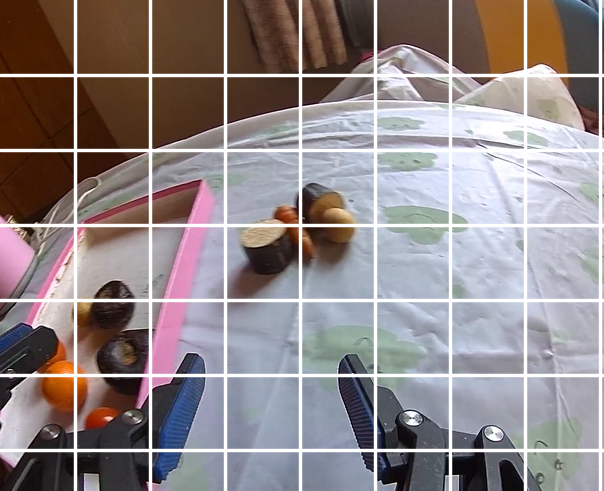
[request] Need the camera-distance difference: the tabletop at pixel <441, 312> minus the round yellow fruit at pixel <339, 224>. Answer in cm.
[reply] My estimate is -4.9 cm.
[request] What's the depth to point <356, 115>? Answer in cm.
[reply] That's 38.5 cm.
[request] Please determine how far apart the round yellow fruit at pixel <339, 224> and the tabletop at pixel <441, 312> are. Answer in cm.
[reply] They're about 9.3 cm apart.
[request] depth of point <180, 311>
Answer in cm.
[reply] Approximately 19.5 cm.
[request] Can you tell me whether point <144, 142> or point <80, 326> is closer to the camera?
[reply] Looks like point <80, 326>.
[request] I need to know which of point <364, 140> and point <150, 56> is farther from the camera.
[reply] Point <150, 56>, I'd say.
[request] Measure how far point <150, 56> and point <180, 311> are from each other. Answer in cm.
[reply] approx 146.3 cm
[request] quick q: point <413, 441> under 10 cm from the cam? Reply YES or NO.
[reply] YES
